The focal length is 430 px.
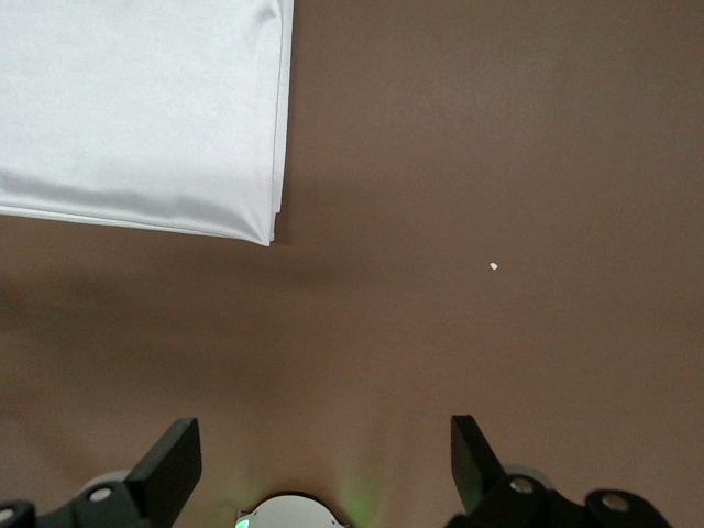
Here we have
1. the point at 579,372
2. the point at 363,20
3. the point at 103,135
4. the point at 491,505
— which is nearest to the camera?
the point at 491,505

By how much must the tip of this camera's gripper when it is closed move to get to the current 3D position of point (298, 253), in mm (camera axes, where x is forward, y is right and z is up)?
(386, -61, 75)

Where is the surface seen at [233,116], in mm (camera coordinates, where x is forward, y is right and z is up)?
(498, -142, 176)

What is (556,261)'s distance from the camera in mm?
537

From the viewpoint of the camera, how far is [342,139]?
0.51 m

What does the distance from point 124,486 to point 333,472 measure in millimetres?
601

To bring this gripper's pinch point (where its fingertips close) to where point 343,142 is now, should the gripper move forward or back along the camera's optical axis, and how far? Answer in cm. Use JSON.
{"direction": "forward", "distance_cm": 34.4}

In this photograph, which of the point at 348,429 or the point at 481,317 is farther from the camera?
the point at 348,429

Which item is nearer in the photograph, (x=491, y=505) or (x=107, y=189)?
(x=491, y=505)

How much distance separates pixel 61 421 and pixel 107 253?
0.29 metres

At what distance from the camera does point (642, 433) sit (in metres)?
0.60

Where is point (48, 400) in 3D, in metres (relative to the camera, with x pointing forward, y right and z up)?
(0.632, -0.459, -0.203)

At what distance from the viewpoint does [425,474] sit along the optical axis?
0.64 metres

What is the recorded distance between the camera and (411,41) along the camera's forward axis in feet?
1.55

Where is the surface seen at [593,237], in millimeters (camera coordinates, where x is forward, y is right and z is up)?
(526, 297, 36)

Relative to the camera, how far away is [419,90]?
1.599 feet

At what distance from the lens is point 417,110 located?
1.620ft

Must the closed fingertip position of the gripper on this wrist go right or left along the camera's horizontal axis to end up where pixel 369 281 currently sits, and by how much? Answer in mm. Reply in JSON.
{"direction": "right", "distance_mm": 30}

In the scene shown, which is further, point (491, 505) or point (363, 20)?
point (363, 20)

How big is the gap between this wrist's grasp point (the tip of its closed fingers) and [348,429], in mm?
493

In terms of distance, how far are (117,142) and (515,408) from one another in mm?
631

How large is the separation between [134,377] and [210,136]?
0.37m

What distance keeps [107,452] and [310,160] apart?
551 millimetres

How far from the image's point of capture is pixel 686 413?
0.59 m

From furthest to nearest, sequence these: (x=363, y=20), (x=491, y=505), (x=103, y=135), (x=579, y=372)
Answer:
(x=579, y=372)
(x=103, y=135)
(x=363, y=20)
(x=491, y=505)

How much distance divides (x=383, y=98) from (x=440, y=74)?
6.9 centimetres

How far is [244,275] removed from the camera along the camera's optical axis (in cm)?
56.1
